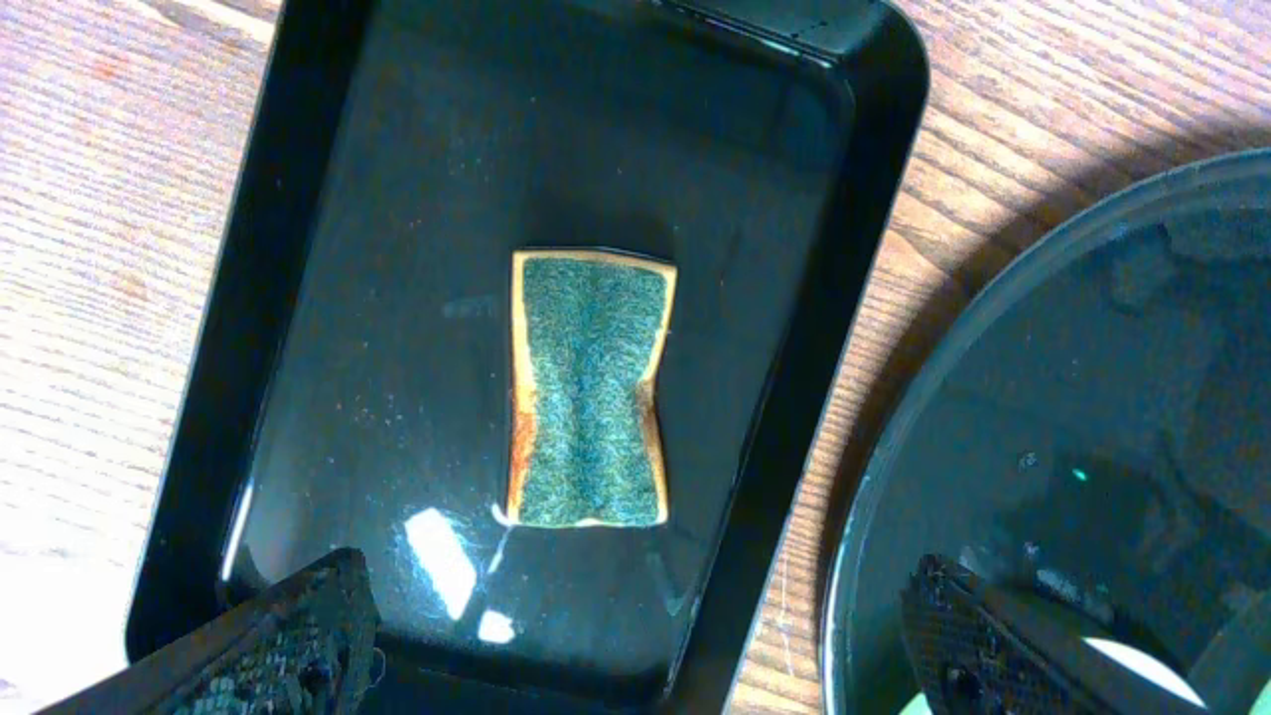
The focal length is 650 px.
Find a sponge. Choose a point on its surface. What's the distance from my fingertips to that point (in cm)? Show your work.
Where the fingertips would meet: at (633, 587), depth ≈ 9.5 cm
Sponge: at (592, 388), depth ≈ 21.9 cm
Ahead = object depth − fingertip depth = 21.9 − 9.5 = 12.4 cm
Right of the fingertips ≈ -1.5 cm
Down from the fingertips ≈ -2.4 cm
Distance = √(ahead² + right² + down²) = √(12.4² + (-1.5)² + (-2.4)²) = 12.7 cm
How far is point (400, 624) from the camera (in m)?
0.24
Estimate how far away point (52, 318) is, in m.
0.22
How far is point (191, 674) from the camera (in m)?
0.06
